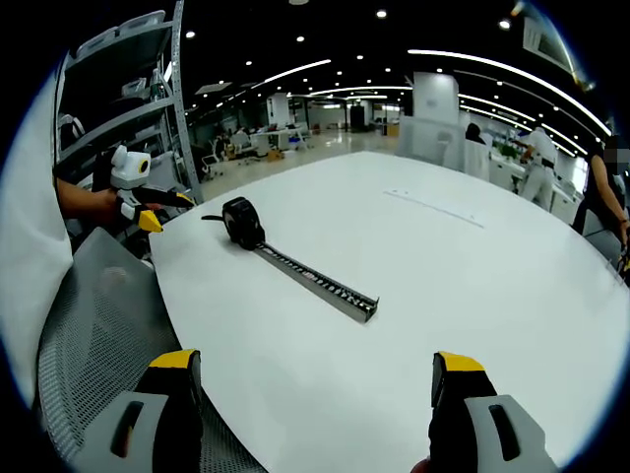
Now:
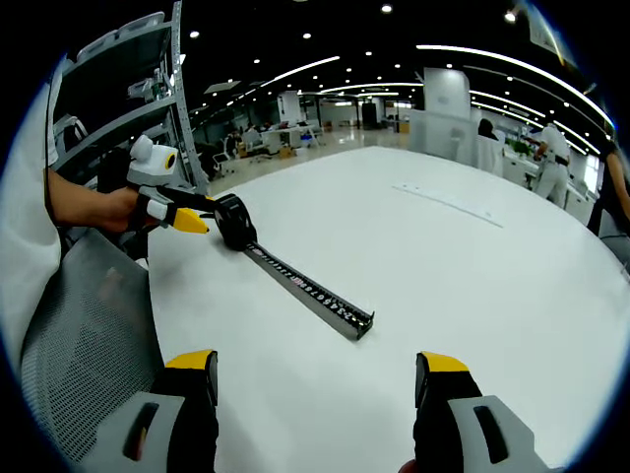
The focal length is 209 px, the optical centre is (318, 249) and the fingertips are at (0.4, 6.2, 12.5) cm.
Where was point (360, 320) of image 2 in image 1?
[368, 305]
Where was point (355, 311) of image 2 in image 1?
[362, 298]
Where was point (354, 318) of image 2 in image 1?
[362, 304]
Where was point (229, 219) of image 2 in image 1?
[241, 220]
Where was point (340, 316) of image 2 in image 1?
[349, 303]
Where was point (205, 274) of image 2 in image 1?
[217, 271]
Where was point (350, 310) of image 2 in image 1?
[358, 298]
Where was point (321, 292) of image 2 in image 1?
[331, 283]
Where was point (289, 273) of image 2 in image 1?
[301, 269]
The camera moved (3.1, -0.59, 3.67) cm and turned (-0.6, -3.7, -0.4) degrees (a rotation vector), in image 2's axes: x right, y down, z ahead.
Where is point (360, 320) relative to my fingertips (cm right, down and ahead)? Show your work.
In image 1: (368, 305)
Lens distortion: small
Without the rotation = (368, 305) rotated by (0.6, 3.7, 0.4) degrees = (382, 304)
Shift in x = 382 - 360 = 22 px
Pixels from centre = 382 - 318 = 64 px
Depth = (focal length * move right - pixels from centre * move ahead) / shift = (209 * 3.1 - 64 * 3.67) / 22 = (647.9 - 234.88) / 22 = 413.02 / 22 = 18.8 cm
Right of the camera ≈ 4.1 cm
Down from the camera ≈ 6.8 cm
From the fingertips = (right, down, depth) - fingertips = (4.1, 6.8, 18.8) - (0.4, 6.2, 12.5) = (3.7, 0.6, 6.3) cm
Between the fingers? no
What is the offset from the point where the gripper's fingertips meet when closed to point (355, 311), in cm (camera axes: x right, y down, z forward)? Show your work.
In image 1: (362, 298)
Lens distortion: small
Without the rotation = (362, 298) rotated by (0.6, 3.7, 0.4) degrees = (376, 297)
Shift in x = 376 - 355 = 21 px
Pixels from centre = 376 - 318 = 58 px
Depth = (focal length * move right - pixels from centre * move ahead) / shift = (209 * 3.1 - 58 * 3.67) / 21 = (647.9 - 212.86) / 21 = 435.04 / 21 = 20.7 cm
Right of the camera ≈ 3.9 cm
Down from the camera ≈ 6.5 cm
From the fingertips = (right, down, depth) - fingertips = (3.9, 6.5, 20.7) - (0.4, 6.2, 12.5) = (3.5, 0.3, 8.2) cm
Between the fingers? no
